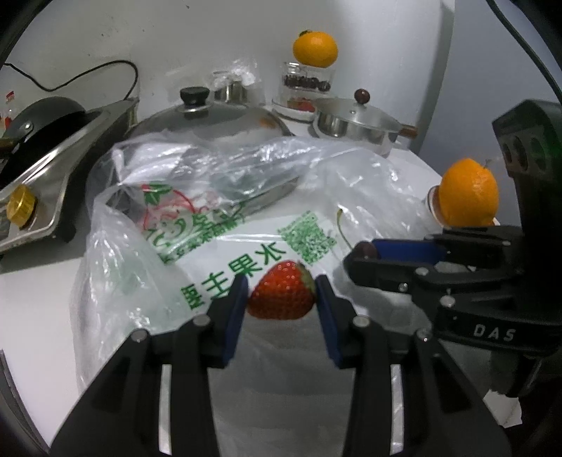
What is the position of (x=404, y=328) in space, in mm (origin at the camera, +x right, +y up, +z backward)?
(100, -81, -139)

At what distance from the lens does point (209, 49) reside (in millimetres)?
363

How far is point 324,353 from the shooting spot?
0.420ft

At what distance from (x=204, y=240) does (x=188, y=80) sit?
459mm

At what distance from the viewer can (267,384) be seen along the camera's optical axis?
0.11 meters

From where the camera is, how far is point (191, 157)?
152 millimetres

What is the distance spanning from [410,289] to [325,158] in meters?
0.12

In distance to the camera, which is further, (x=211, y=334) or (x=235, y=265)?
(x=235, y=265)

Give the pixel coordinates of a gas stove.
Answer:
(46, 186)

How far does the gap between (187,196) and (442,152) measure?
61.7 cm

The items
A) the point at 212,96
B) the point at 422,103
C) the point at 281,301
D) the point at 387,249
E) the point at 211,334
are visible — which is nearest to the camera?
the point at 211,334

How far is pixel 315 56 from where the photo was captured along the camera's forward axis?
0.33 metres

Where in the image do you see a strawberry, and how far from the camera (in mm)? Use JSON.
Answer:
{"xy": [283, 295], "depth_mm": 101}

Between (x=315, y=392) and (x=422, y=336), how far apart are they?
3.37 inches

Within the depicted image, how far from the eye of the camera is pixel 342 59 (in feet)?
1.51

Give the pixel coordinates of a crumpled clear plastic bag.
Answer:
(148, 246)

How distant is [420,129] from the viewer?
0.67 m

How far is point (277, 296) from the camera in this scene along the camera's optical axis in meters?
0.10

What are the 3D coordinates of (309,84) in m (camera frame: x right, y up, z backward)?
(0.063, 0.312, -0.394)

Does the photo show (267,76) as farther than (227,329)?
Yes
